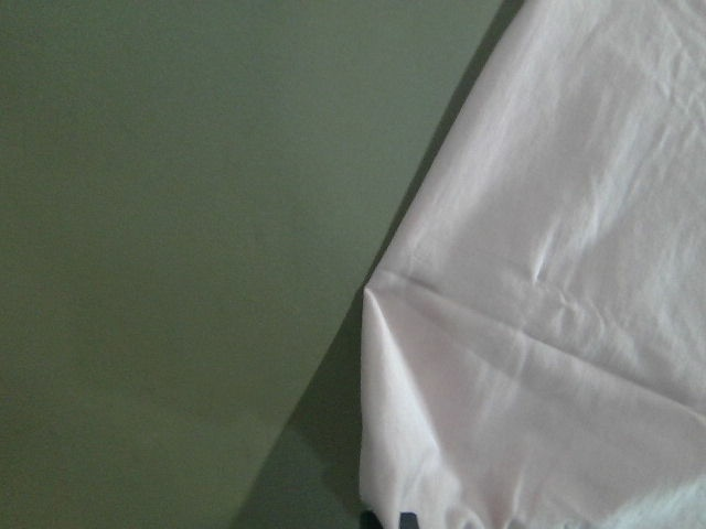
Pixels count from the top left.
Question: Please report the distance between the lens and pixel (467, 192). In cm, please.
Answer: 19.6

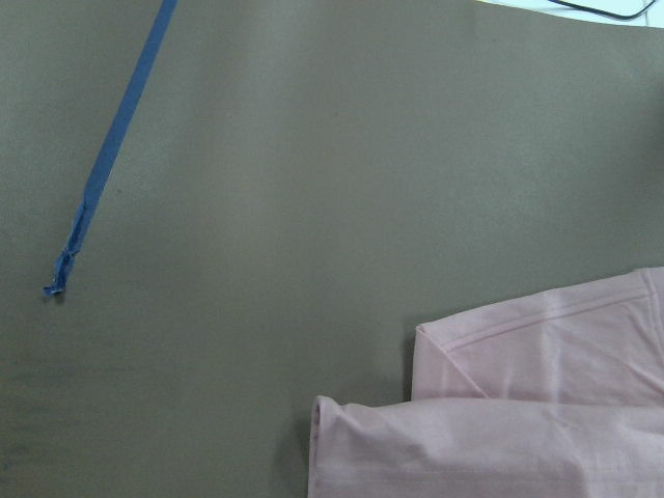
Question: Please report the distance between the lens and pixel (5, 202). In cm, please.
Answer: 25.6

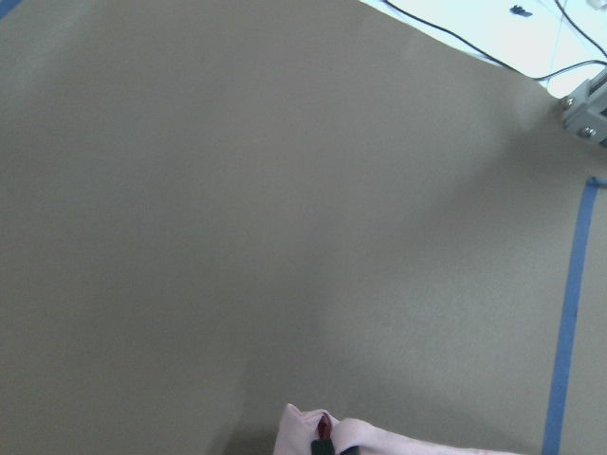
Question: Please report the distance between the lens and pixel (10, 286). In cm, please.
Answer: 21.3

